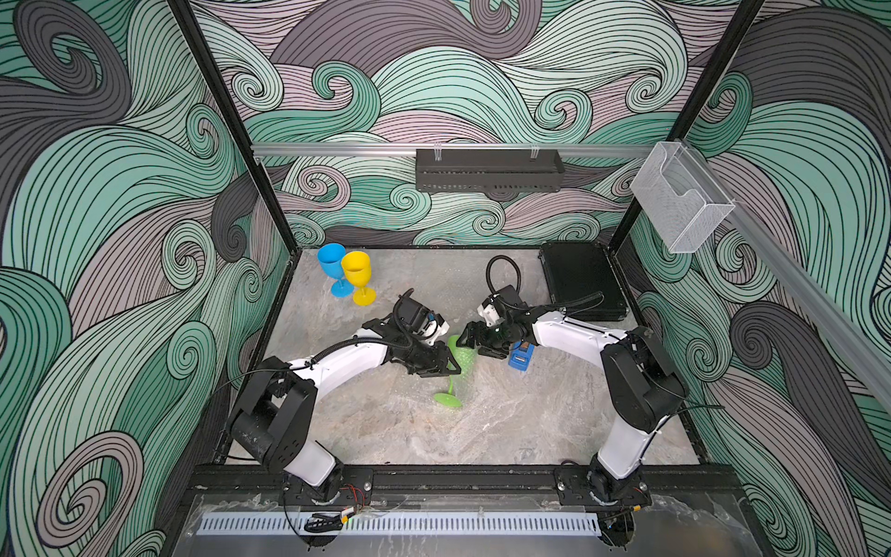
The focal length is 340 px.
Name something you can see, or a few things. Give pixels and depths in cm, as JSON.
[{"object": "black base rail", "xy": [466, 479], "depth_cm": 76.4}, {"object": "black hard case", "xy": [595, 291], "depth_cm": 63.4}, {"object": "blue plastic wine glass", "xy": [332, 255], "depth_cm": 101.7}]
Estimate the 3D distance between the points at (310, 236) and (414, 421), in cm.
77.1
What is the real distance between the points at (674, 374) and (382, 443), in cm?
63.1
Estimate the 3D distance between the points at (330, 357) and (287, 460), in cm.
14.6
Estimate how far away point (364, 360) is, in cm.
57.5
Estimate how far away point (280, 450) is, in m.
0.433
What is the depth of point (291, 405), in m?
0.436
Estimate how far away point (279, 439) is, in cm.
43.0
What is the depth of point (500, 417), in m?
0.855
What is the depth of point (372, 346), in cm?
58.8
